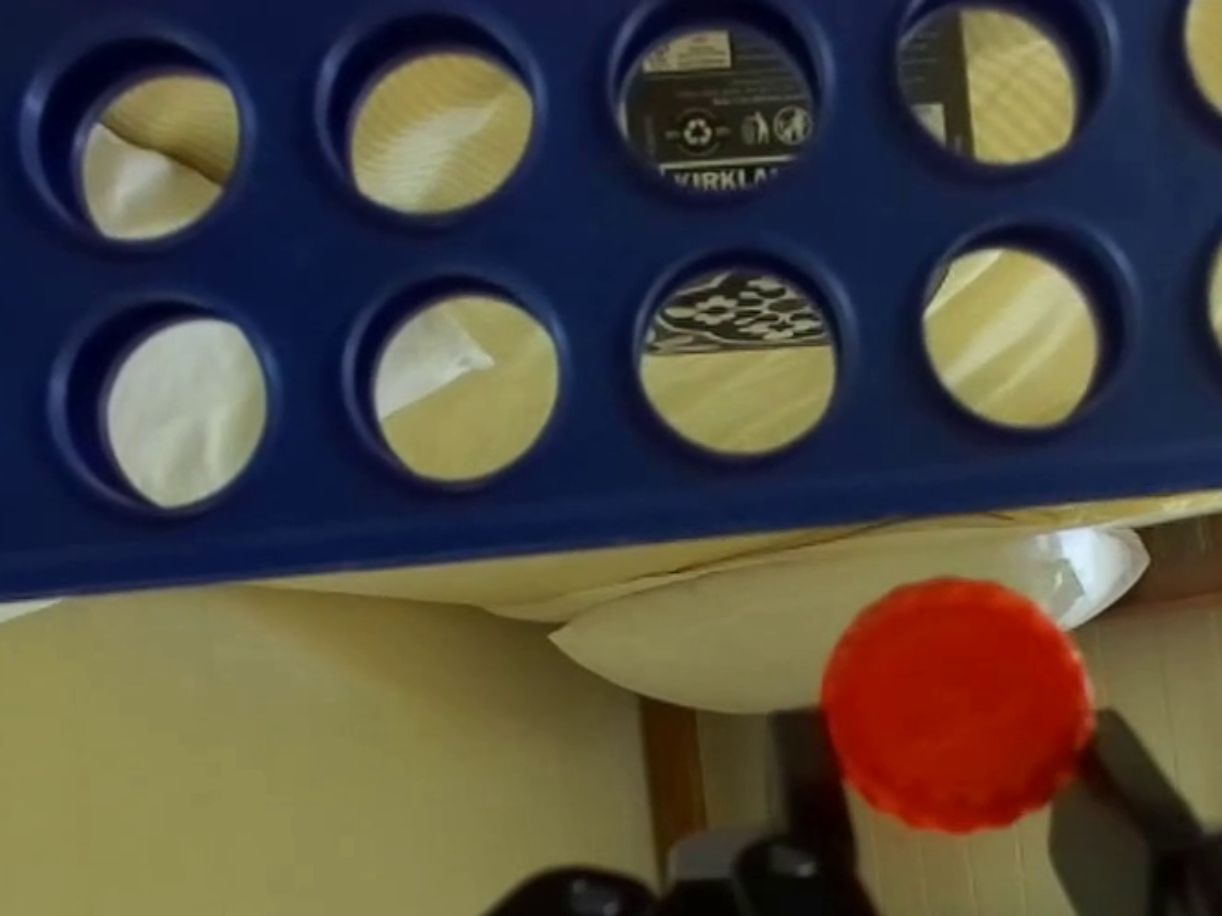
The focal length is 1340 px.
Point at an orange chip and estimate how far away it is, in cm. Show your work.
Location: (953, 686)
Opposite edges: (834, 742), (1081, 667)
Size in the image = sqrt((1081 - 834)**2 + (742 - 667)**2) = 258 px
Physical size ~ 3.0 cm
Distance = focal length * physical size / size in the image = 1340 * 3.0 / 258 = 15.6 cm
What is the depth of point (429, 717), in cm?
180.3
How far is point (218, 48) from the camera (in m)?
0.164
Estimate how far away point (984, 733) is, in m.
0.154
